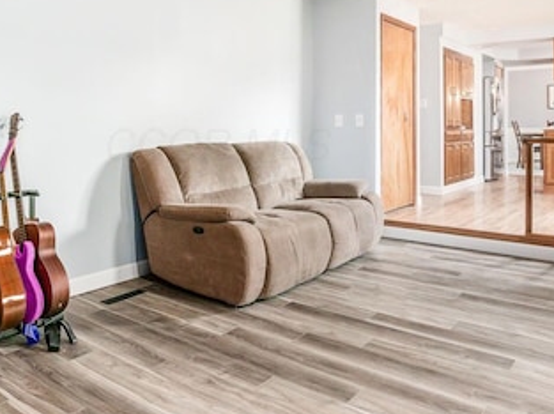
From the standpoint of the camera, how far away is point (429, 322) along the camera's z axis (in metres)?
3.07

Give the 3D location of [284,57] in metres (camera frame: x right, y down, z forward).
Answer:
(0.06, -1.53, 5.22)

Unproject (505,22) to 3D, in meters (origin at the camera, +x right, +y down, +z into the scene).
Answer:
(3.13, -2.60, 7.41)

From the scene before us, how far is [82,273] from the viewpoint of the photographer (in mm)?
3373

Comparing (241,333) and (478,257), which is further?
(478,257)

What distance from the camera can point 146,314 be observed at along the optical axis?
308 centimetres

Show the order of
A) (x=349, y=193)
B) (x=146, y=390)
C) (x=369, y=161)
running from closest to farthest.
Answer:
(x=146, y=390) < (x=349, y=193) < (x=369, y=161)

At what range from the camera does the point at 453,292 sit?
361cm

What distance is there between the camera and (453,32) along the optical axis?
7813 millimetres

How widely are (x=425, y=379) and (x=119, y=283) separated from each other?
2090 mm

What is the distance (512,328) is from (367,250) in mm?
1542

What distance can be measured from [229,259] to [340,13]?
3465 millimetres

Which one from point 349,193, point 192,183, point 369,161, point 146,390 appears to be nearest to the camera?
point 146,390

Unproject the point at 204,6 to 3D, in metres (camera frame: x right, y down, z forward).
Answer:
(-0.61, -1.67, 4.13)

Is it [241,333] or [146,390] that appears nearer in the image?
[146,390]

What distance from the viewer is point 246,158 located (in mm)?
4266

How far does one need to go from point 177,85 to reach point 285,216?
4.35 ft

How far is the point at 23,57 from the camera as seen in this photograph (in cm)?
283

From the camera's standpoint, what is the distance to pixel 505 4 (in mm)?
6229

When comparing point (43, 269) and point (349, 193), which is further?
point (349, 193)

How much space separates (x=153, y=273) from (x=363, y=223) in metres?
1.67

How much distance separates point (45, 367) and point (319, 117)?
13.4ft

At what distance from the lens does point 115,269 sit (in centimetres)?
359
